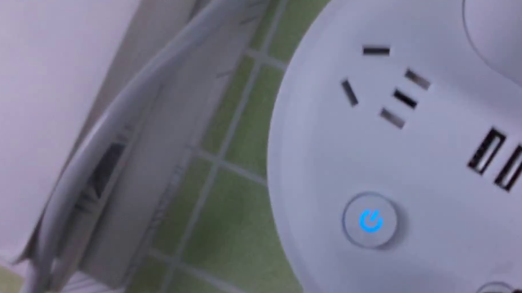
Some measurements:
**Question:** what depth is the blue-lit button at [370, 213] at
Options: 32cm | 15cm
**Answer:** 15cm

